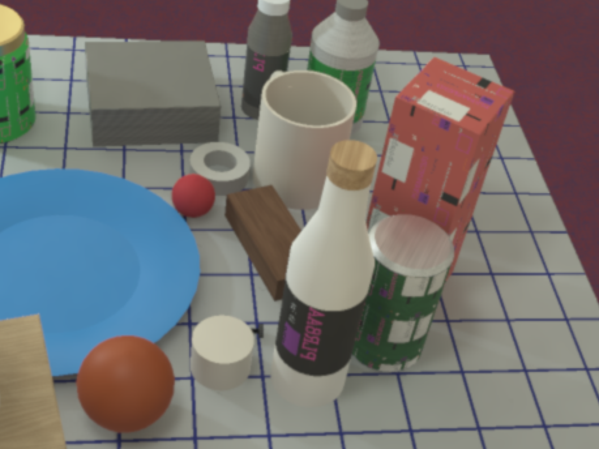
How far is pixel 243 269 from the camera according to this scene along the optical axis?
838 millimetres

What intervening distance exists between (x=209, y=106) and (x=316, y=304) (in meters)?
0.332

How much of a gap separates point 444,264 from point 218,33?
212.8cm

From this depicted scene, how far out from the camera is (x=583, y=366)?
80.5 cm

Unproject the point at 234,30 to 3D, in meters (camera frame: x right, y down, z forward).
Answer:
(-0.186, -0.554, 2.742)

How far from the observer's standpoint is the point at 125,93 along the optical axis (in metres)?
0.924

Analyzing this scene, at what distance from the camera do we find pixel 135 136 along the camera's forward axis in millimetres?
933

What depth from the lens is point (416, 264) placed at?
695mm

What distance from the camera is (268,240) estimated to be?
830 millimetres

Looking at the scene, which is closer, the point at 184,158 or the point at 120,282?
the point at 120,282

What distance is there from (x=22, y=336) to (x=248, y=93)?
0.496m

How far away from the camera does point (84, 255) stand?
82.2 cm

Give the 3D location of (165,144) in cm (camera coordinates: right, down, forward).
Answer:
(-13.3, -7.9, 94.7)

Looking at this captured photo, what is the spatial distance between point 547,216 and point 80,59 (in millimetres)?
519

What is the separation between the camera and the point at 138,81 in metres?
0.940
